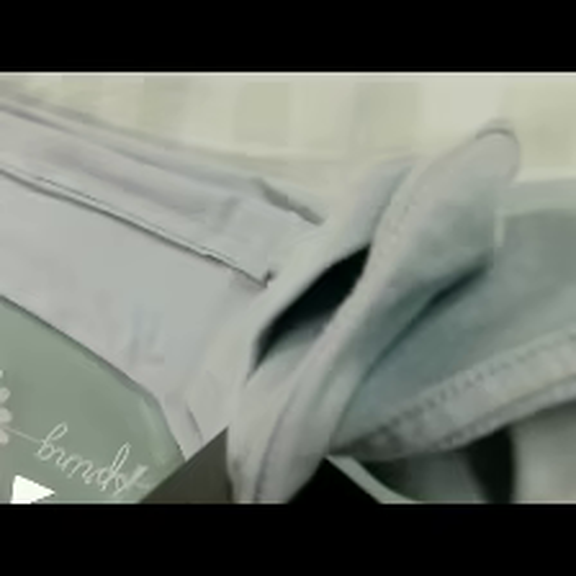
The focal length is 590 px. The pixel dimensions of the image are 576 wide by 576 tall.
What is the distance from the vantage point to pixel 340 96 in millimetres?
352

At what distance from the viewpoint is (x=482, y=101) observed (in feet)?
1.028

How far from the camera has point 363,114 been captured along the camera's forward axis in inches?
13.63
